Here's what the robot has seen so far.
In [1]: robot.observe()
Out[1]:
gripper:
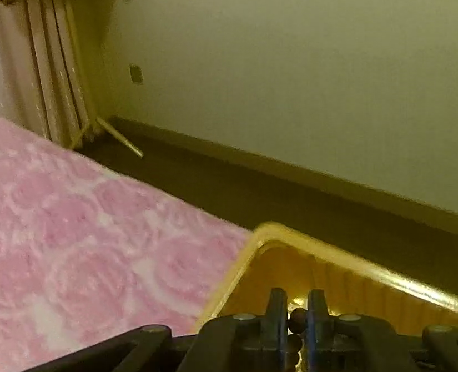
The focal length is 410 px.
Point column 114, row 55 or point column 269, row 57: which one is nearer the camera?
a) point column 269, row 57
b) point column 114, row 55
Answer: a
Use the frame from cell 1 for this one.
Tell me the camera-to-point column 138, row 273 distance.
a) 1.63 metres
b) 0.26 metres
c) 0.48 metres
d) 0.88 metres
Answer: c
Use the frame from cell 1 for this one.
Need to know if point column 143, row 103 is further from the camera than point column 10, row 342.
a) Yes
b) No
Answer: a
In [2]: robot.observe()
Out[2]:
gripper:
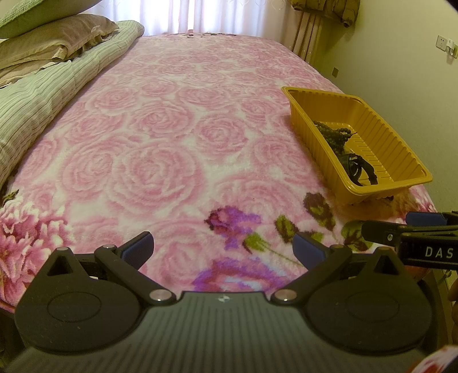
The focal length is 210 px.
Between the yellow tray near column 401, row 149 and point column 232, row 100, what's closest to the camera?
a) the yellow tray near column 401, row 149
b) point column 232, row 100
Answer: a
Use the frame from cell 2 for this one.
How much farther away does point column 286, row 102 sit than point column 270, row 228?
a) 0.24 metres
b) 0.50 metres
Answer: a
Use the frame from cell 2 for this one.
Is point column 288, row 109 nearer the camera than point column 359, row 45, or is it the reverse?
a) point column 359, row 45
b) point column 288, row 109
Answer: b
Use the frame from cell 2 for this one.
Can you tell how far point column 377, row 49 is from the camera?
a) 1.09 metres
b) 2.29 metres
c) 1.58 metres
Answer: a
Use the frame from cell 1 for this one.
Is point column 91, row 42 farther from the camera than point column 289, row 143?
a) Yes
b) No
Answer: a
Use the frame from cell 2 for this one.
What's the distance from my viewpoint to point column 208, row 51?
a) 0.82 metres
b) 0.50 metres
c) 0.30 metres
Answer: a
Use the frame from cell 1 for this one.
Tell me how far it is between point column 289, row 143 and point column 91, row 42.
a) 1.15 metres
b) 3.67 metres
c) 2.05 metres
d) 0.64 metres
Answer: a
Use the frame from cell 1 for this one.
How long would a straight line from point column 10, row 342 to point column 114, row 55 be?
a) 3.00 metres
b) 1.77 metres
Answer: b
